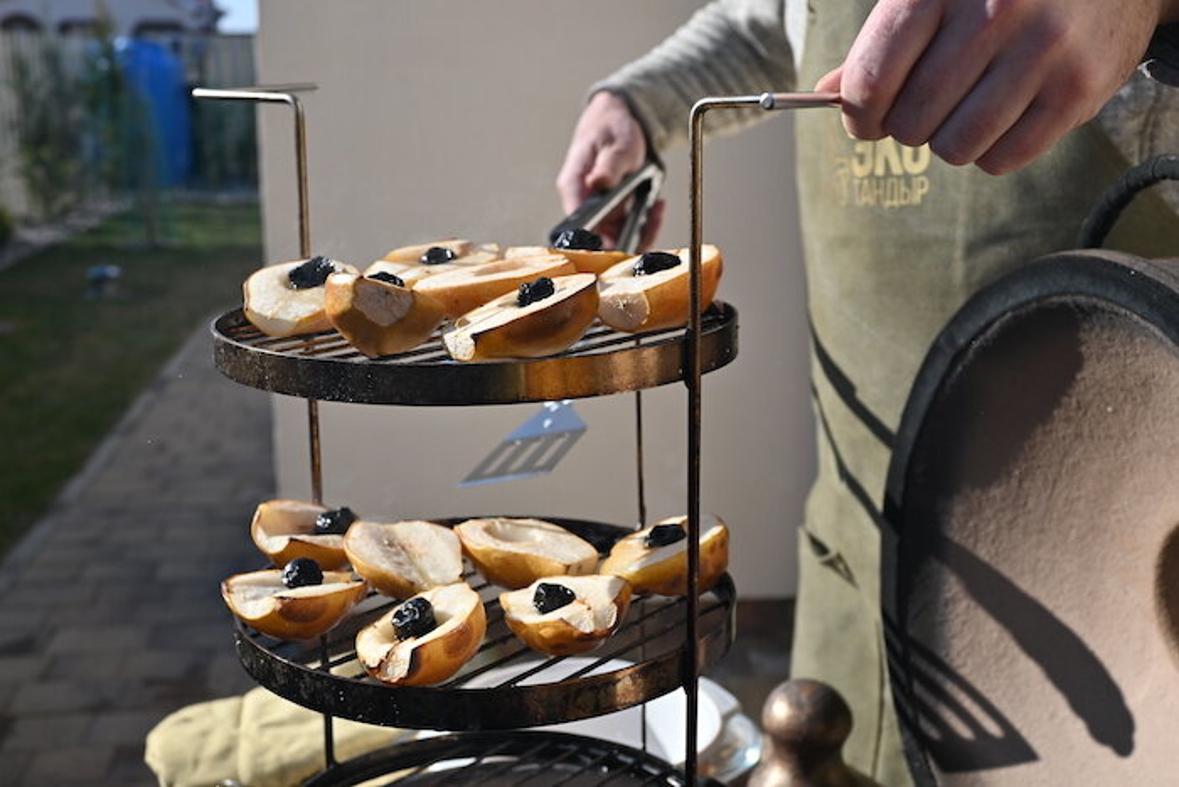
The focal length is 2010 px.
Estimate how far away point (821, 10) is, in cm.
147.2
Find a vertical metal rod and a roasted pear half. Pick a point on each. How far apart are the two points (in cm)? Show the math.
Vertical metal rod: at (304, 251), depth ≈ 134.2 cm
Roasted pear half: at (526, 321), depth ≈ 107.3 cm
Gap in the image plane ≈ 16.7 cm
Depth gap = 134.2 - 107.3 = 26.9 cm
Distance = √(gap in the image plane² + depth gap²) = √(16.7² + 26.9²) = 31.7 cm
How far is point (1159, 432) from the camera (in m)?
1.11
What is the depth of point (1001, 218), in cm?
139.7
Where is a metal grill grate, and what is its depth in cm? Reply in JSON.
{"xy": [460, 378], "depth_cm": 105.3}
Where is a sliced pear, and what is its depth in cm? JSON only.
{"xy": [489, 280], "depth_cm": 115.3}
